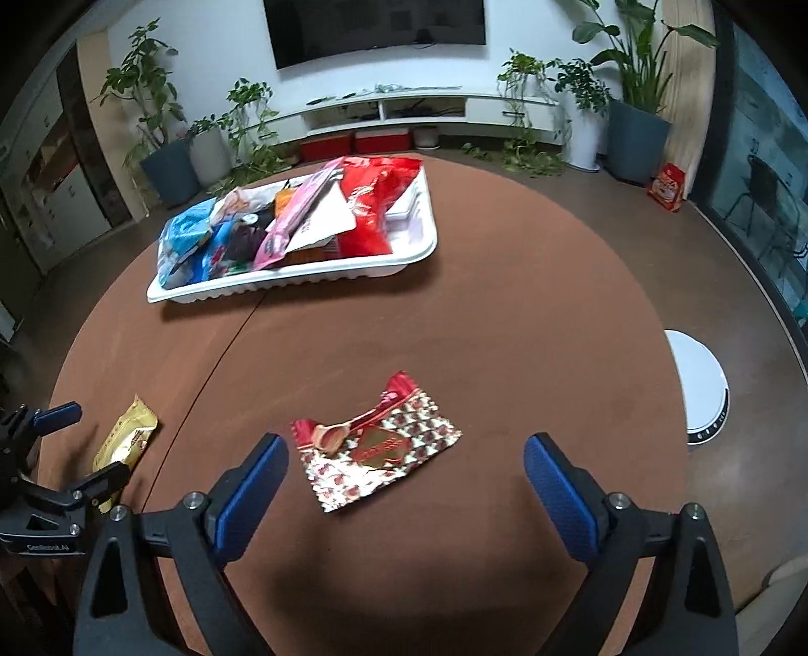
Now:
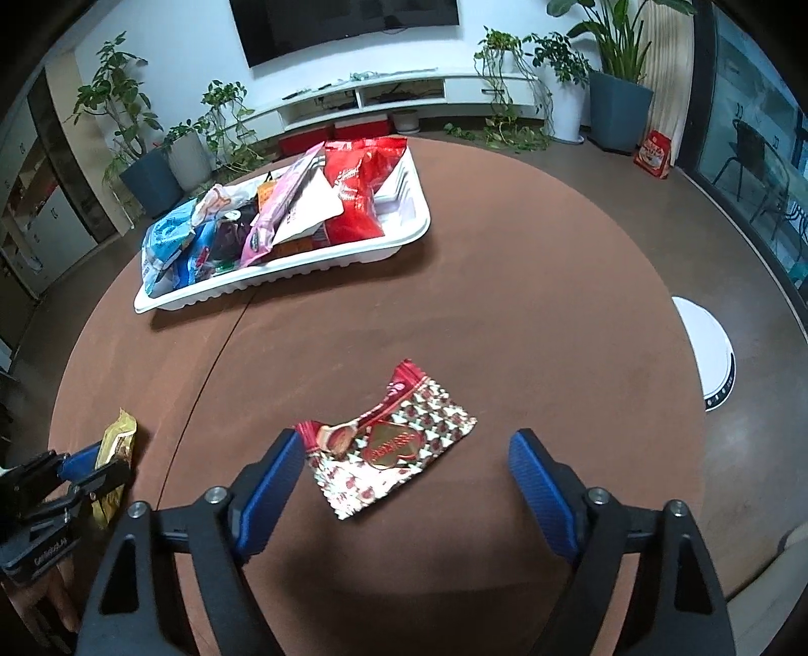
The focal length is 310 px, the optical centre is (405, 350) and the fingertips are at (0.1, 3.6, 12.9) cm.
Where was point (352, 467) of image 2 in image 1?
[342, 465]
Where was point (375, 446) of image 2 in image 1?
[365, 448]
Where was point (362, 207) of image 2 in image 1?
[373, 223]
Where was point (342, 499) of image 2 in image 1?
[329, 494]
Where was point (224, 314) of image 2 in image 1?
[234, 312]
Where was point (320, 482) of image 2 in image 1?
[311, 477]
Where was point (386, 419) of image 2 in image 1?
[377, 424]
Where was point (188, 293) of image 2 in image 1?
[200, 289]
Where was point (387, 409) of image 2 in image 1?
[378, 415]
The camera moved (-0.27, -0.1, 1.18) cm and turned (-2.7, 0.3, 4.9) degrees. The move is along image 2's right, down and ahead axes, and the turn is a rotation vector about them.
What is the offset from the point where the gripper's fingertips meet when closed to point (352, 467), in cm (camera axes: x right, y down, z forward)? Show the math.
Match in image 1: (342, 465)
Lens distortion: too large to triangulate
Depth by eye ≈ 13.2 cm
Right of the camera ≈ -2.4 cm
Down from the camera ≈ 5.3 cm
From the fingertips = (right, down, depth) - fingertips = (-2.4, 5.3, 13.2) - (0.1, 3.6, 12.9) = (-2.5, 1.7, 0.3) cm
Would closing now pinch that exact spot? maybe
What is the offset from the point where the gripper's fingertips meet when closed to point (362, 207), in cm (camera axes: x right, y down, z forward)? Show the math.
Match in image 1: (373, 223)
Lens distortion: small
With the camera's turn undone = (373, 223) rotated by (2.7, -0.3, -4.9) degrees = (359, 209)
Shift in x = 359 - 362 = -3 px, too small to triangulate
Depth by eye ≈ 21.5 cm
Right of the camera ≈ -3.3 cm
Down from the camera ≈ -10.8 cm
From the fingertips = (right, down, depth) - fingertips = (-3.3, -10.8, 21.5) - (0.1, 3.6, 12.9) = (-3.4, -14.4, 8.6) cm
Would closing now pinch that exact spot? no
